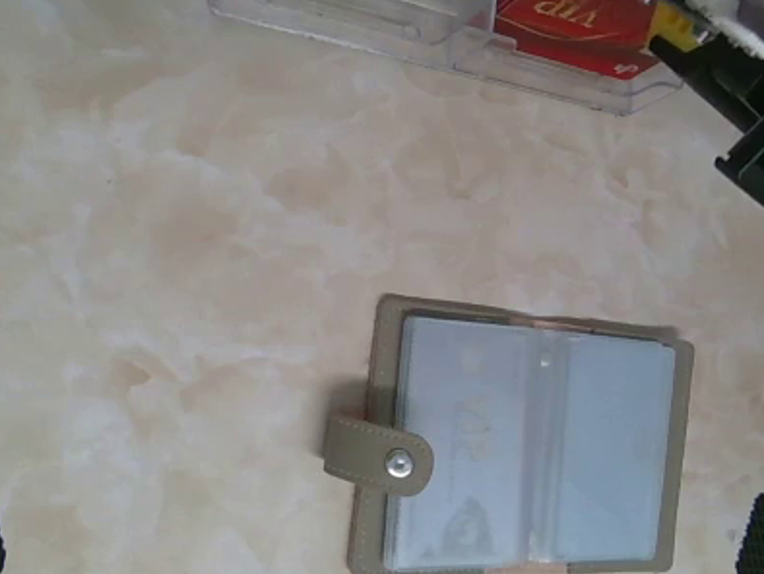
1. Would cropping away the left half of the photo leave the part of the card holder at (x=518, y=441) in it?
yes
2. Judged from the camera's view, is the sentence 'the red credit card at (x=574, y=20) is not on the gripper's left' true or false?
true
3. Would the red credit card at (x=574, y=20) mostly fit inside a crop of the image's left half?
no
